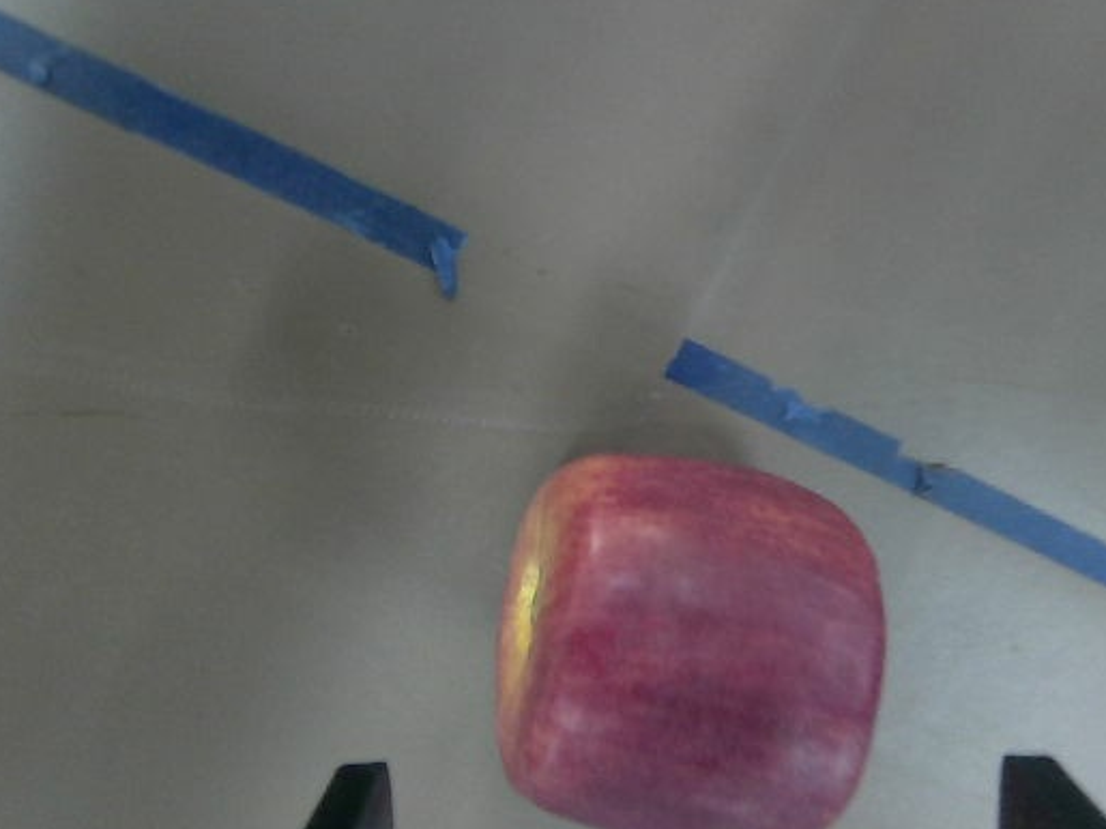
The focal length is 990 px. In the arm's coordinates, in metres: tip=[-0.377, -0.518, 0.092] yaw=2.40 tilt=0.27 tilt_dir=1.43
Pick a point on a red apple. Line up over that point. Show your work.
Red apple: pixel (688, 681)
Going straight down, the gripper lands at: (652, 677)
Error right in the picture ≈ 0.007 m
Error up in the picture ≈ -0.002 m
Picture right, in the arm's axes = (cos(yaw), sin(yaw)) = (cos(2.40), sin(2.40)) = (-0.737, 0.675)
Picture up, in the arm's axes = (-sin(yaw), cos(yaw)) = (-0.675, -0.737)
Move = error right · picture right + error up · picture up = 0.007 · (-0.737, 0.675) + (-0.002) · (-0.675, -0.737) = (-0.004, 0.006) m
Goal = tip + move = (-0.377, -0.518) + (-0.004, 0.006) = (-0.381, -0.512) m
Distance to move = √((-0.004)² + 0.006²) = 0.007 m
Lined up before the move (within 0.02 m)? 0.007 < 0.02, so yes
